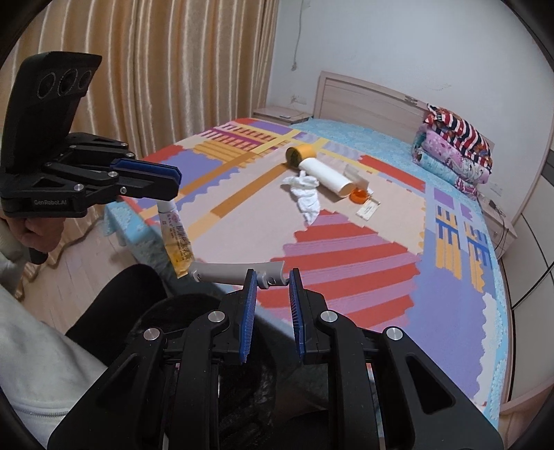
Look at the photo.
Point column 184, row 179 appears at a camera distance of 0.37 meters.
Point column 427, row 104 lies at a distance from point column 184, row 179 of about 1.94 meters.
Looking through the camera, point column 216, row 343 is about 0.07 meters away.
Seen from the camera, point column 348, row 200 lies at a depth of 0.35 meters.
